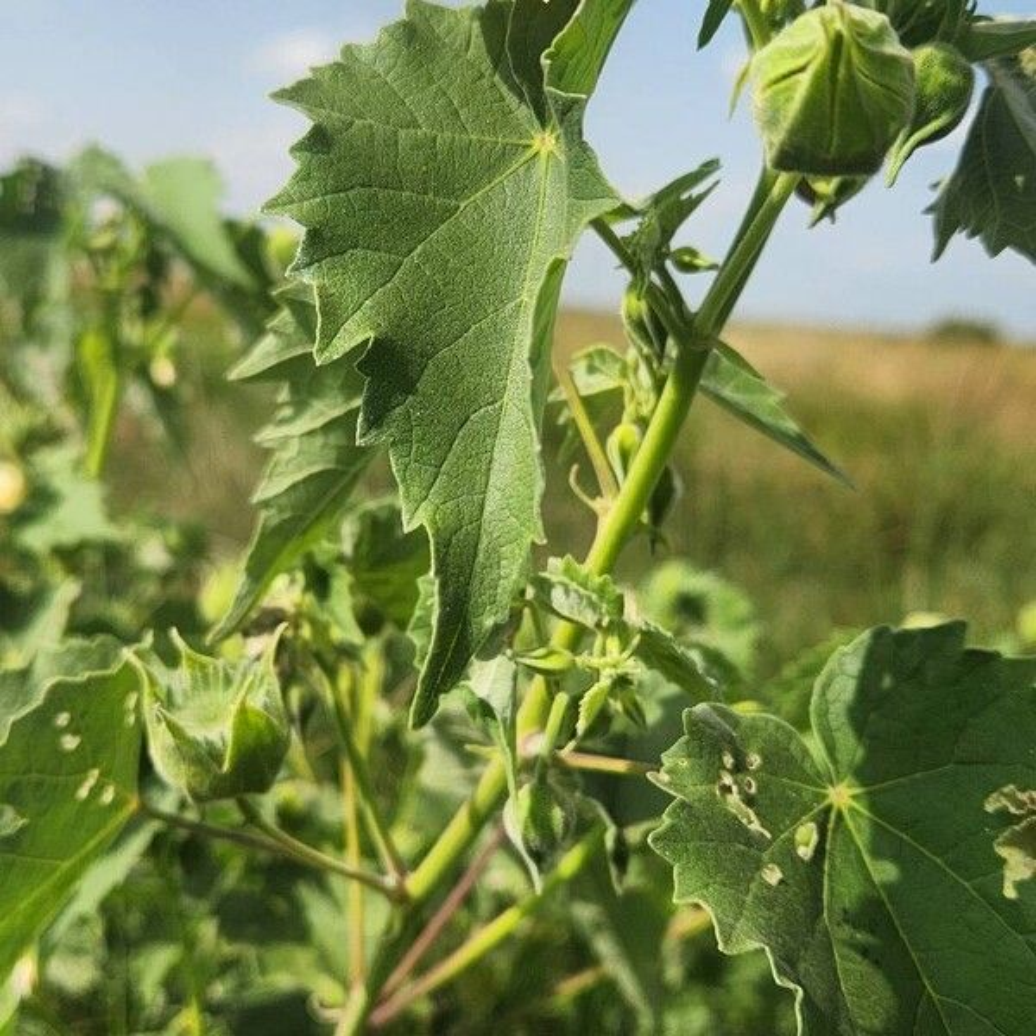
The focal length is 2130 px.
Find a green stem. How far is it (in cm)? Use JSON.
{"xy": [608, 532], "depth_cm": 29.9}
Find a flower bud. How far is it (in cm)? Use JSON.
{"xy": [214, 722], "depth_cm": 31.6}
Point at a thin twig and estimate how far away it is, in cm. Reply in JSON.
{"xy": [487, 934], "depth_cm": 35.1}
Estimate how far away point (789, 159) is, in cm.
25.8
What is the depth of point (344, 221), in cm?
27.4
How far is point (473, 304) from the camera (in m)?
0.267
